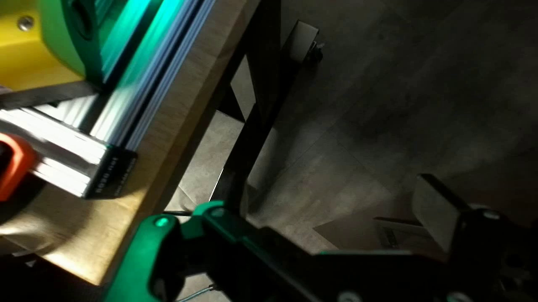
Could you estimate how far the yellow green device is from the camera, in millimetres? Roughly 147 mm
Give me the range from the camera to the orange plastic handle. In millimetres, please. Roughly 193 mm
